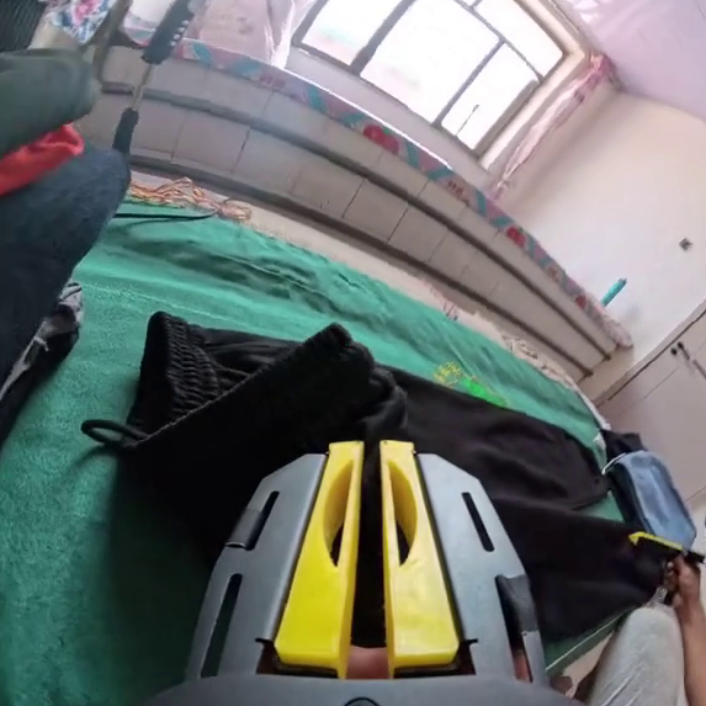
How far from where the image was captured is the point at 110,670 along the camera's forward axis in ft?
0.446

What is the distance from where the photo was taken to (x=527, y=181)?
158.01 inches

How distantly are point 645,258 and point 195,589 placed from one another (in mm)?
4078

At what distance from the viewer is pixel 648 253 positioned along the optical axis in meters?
2.685

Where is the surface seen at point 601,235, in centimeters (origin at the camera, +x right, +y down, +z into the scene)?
(260.6, -143.8, 317.1)

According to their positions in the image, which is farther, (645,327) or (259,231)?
(645,327)

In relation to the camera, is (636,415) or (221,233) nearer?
(221,233)

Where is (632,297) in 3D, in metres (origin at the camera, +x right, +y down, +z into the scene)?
(2.665, -0.720, 2.767)

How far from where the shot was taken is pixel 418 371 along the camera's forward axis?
0.709 meters

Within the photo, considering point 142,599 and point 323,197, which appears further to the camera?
point 323,197

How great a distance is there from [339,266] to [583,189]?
13.682ft

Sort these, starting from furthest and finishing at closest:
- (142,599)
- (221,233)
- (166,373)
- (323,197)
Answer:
(323,197)
(221,233)
(166,373)
(142,599)

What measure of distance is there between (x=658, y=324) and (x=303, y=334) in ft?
11.331

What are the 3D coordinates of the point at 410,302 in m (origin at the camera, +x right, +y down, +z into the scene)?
(0.152, -0.138, 0.932)

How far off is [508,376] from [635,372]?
2677mm

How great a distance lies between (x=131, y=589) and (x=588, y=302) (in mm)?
2972

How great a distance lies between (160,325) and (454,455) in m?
0.456

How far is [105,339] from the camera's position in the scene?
1.228ft

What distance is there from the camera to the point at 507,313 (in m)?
2.243

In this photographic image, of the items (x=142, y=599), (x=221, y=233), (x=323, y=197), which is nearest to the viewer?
(x=142, y=599)

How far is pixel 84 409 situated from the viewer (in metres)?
0.292

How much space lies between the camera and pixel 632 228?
2.872 metres

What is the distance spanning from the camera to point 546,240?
3743mm
